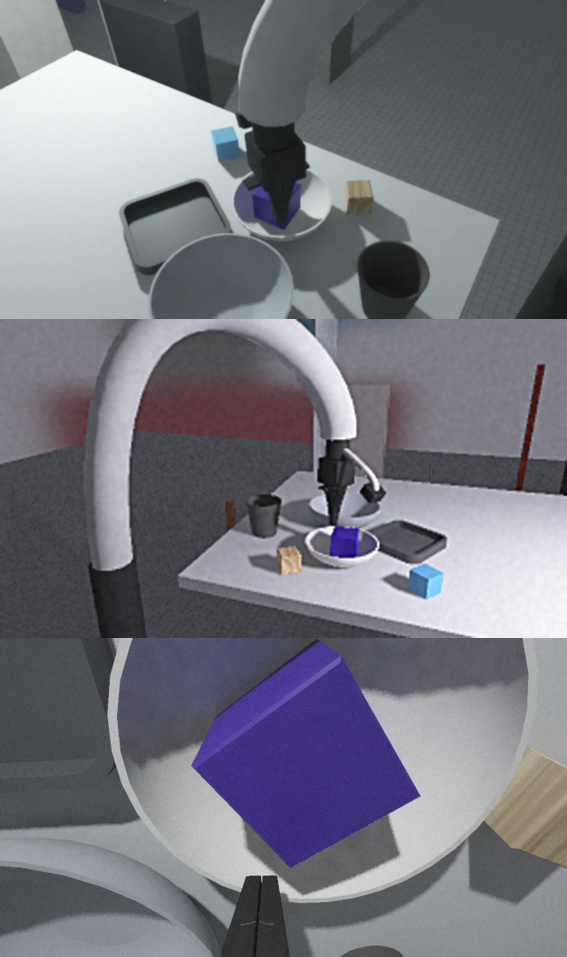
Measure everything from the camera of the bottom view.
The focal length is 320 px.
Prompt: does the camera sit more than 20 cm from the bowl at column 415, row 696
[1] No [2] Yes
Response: [1] No

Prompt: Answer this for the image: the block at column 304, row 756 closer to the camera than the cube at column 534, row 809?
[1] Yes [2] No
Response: [1] Yes

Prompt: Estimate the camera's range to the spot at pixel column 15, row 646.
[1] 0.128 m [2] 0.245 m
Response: [1] 0.128 m

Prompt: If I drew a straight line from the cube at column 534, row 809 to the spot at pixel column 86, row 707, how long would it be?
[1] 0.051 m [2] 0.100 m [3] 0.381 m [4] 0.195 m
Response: [4] 0.195 m

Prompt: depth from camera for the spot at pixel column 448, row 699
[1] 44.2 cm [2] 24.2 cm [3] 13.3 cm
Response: [3] 13.3 cm

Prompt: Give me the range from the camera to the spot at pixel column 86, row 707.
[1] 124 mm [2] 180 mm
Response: [1] 124 mm

